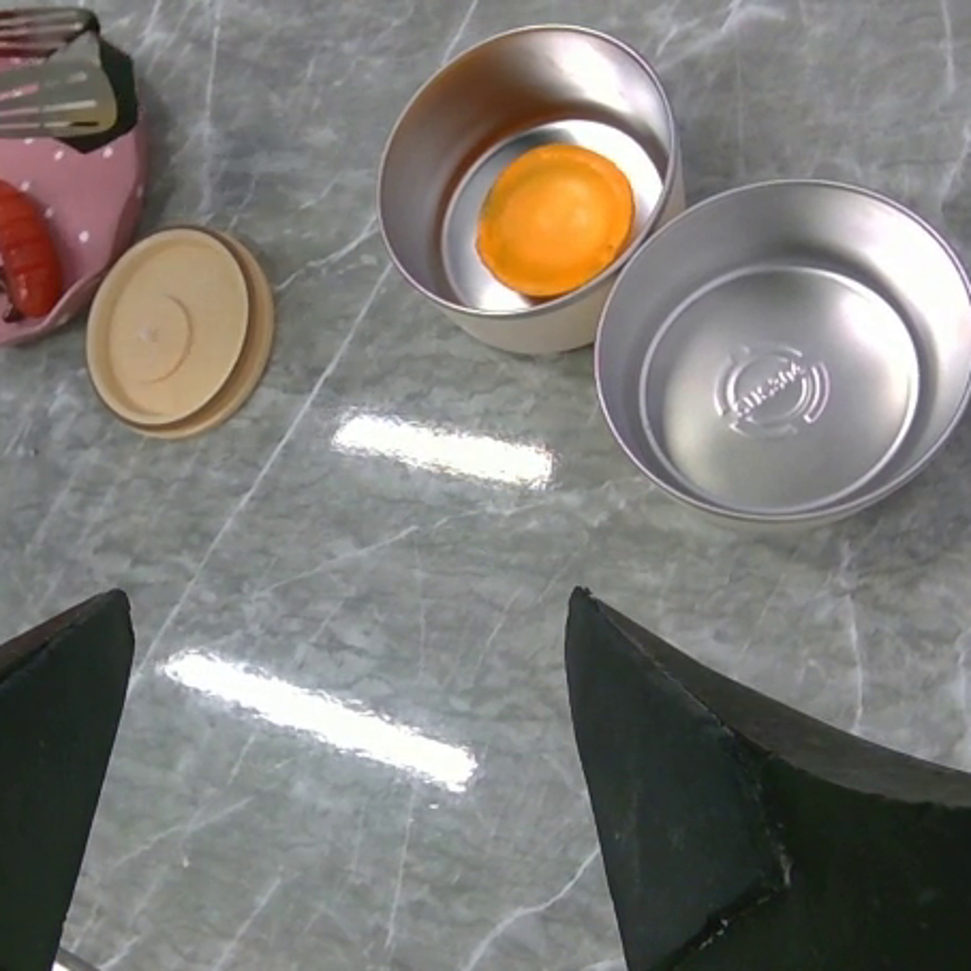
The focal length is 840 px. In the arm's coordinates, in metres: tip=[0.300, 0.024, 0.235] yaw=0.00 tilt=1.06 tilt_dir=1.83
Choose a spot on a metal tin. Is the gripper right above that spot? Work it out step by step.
Metal tin: pixel (540, 84)
Going straight down, the gripper lands at: (592, 618)
Gap right in the picture: about -0.006 m
Gap up in the picture: about 0.219 m
Picture right, in the arm's axes = (cos(yaw), sin(yaw)) = (cos(0.00), sin(0.00)) = (1.000, 0.000)
Picture up, in the arm's axes = (-sin(yaw), cos(yaw)) = (0.000, 1.000)
Move = gap right * picture right + gap up * picture up = -0.006 * (1.000, 0.000) + 0.219 * (0.000, 1.000) = (-0.006, 0.219) m
New position = tip + move = (0.300, 0.024) + (-0.006, 0.219) = (0.294, 0.243) m
Length of the move = sqrt((-0.006)^2 + 0.219^2) = 0.219 m
Lined up (within 0.02 m)? 0.219 >= 0.02, so no
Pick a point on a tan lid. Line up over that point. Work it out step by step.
Tan lid: pixel (174, 309)
Going straight down, the gripper lands at: (592, 618)
Gap right in the picture: about -0.209 m
Gap up in the picture: about 0.162 m
Picture right, in the arm's axes = (cos(yaw), sin(yaw)) = (cos(0.00), sin(0.00)) = (1.000, 0.000)
Picture up, in the arm's axes = (-sin(yaw), cos(yaw)) = (0.000, 1.000)
Move = gap right * picture right + gap up * picture up = -0.209 * (1.000, 0.000) + 0.162 * (0.000, 1.000) = (-0.209, 0.162) m
New position = tip + move = (0.300, 0.024) + (-0.209, 0.162) = (0.091, 0.186) m
Length of the move = sqrt((-0.209)^2 + 0.162^2) = 0.264 m
Lined up to begin with (within 0.02 m)? 0.264 >= 0.02, so no
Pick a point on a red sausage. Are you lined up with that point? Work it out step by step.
Red sausage: pixel (11, 219)
Going straight down, the gripper lands at: (592, 618)
Gap right in the picture: about -0.306 m
Gap up in the picture: about 0.222 m
Picture right, in the arm's axes = (cos(yaw), sin(yaw)) = (cos(0.00), sin(0.00)) = (1.000, 0.000)
Picture up, in the arm's axes = (-sin(yaw), cos(yaw)) = (0.000, 1.000)
Move = gap right * picture right + gap up * picture up = -0.306 * (1.000, 0.000) + 0.222 * (0.000, 1.000) = (-0.306, 0.222) m
New position = tip + move = (0.300, 0.024) + (-0.306, 0.222) = (-0.006, 0.246) m
Length of the move = sqrt((-0.306)^2 + 0.222^2) = 0.378 m
Lined up (within 0.02 m)? 0.378 >= 0.02, so no
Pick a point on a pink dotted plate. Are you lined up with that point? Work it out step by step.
Pink dotted plate: pixel (88, 193)
Going straight down, the gripper lands at: (592, 618)
Gap right in the picture: about -0.272 m
Gap up in the picture: about 0.241 m
Picture right, in the arm's axes = (cos(yaw), sin(yaw)) = (cos(0.00), sin(0.00)) = (1.000, 0.000)
Picture up, in the arm's axes = (-sin(yaw), cos(yaw)) = (0.000, 1.000)
Move = gap right * picture right + gap up * picture up = -0.272 * (1.000, 0.000) + 0.241 * (0.000, 1.000) = (-0.272, 0.241) m
New position = tip + move = (0.300, 0.024) + (-0.272, 0.241) = (0.028, 0.265) m
Length of the move = sqrt((-0.272)^2 + 0.241^2) = 0.363 m
Lined up (within 0.02 m)? 0.363 >= 0.02, so no
